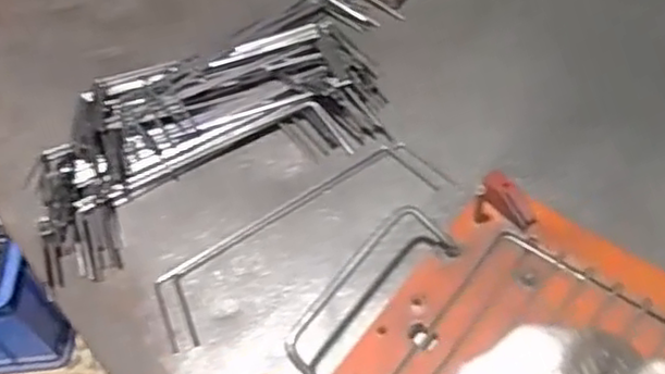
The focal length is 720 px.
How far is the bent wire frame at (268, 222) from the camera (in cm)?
51.7
